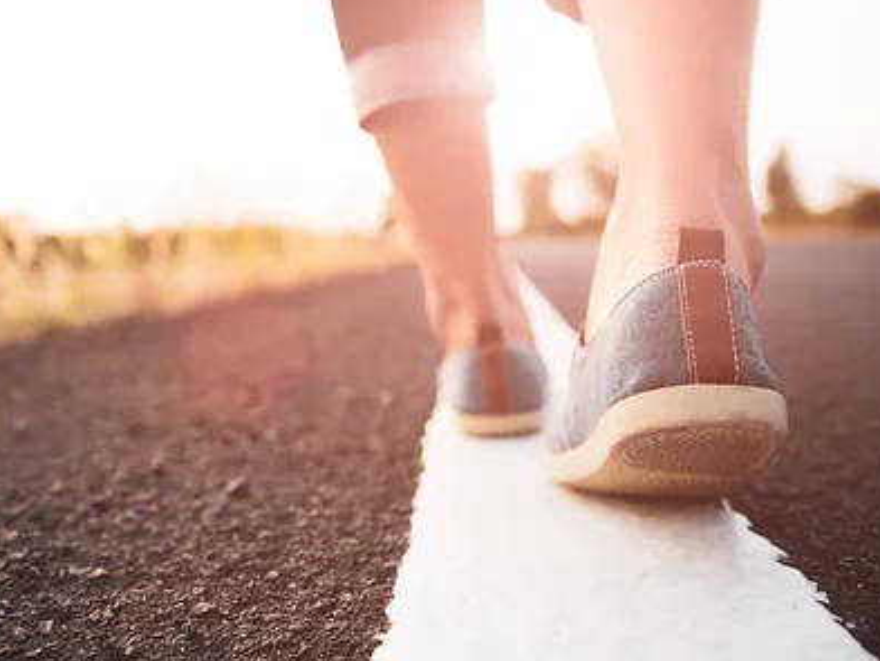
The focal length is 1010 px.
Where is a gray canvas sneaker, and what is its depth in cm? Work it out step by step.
Position in the image: (672, 388)
Opposite edges: (621, 494), (722, 234)
Span in the image = √((722 − 621)² + (494 − 234)²) = 279 px
Actual span ≈ 12.9 cm
Depth = focal length × actual span ÷ span in the image = 1010 × 12.9 ÷ 279 = 46.7 cm
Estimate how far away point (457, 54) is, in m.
0.684
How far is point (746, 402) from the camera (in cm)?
44.4
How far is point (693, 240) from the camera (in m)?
0.480
